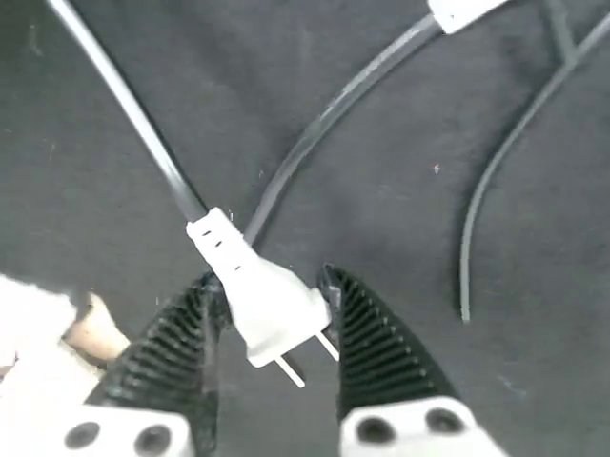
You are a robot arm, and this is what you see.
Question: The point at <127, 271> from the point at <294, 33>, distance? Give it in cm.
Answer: 12.0 cm

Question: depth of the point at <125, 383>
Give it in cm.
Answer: 8.5 cm

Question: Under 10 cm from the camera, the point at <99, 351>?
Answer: no

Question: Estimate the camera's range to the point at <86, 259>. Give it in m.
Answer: 0.184 m

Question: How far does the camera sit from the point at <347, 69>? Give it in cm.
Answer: 12.8 cm

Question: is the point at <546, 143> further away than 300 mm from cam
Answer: no

